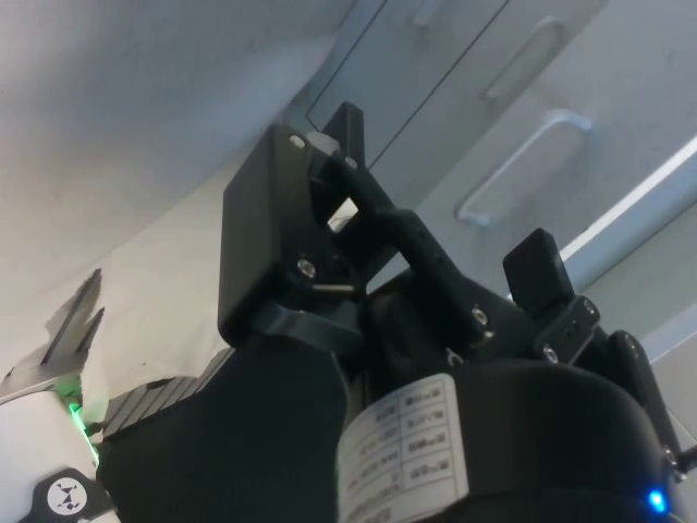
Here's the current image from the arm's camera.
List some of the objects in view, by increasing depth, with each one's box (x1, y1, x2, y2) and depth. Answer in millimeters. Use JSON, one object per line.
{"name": "white drawer cabinet", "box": [372, 0, 606, 206], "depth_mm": 446}
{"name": "white drawer cabinet", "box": [308, 0, 505, 162], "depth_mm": 500}

